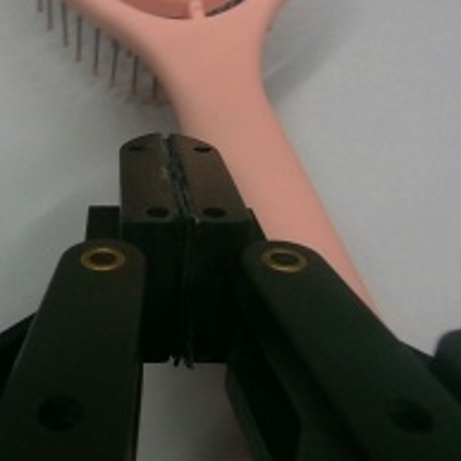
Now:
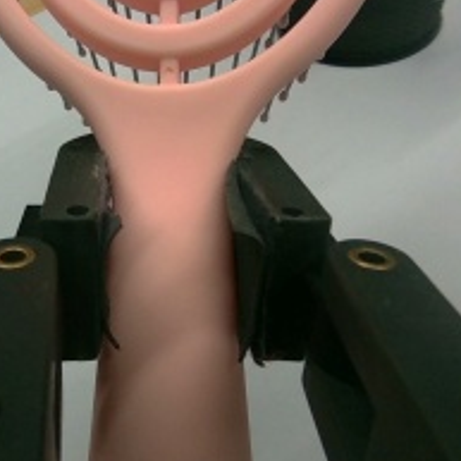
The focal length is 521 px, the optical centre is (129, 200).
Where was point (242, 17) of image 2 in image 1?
moved
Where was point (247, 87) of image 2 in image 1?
moved
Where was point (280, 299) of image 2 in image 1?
on the gripper
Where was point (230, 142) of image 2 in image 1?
moved
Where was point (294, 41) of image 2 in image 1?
moved
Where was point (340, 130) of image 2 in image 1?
out of view
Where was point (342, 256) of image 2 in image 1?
on the gripper
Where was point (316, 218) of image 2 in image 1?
on the gripper
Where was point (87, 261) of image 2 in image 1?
on the gripper
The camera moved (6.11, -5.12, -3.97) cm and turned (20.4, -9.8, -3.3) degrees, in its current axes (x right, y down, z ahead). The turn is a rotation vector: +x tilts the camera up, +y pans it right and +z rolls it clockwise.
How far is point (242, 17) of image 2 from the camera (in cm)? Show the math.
Same point in image 1: it moved, so can't triangulate
Depth: about 9.6 cm
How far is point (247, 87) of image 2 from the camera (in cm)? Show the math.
Same point in image 1: it moved, so can't triangulate
Depth: about 9.8 cm
